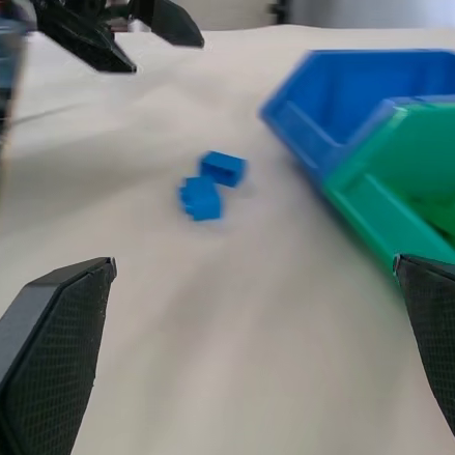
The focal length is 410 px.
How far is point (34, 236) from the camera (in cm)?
24.4
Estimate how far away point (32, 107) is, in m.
0.389
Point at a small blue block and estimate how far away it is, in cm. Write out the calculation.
Location: (226, 168)
Opposite edges: (200, 162), (243, 175)
Apparent size = √((243 − 200)² + (175 − 162)²) = 45 px
Real size ≈ 3.2 cm
Distance from the camera = focal length × real size / apparent size = 410 × 3.2 / 45 = 29.2 cm
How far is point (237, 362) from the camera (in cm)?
18.6
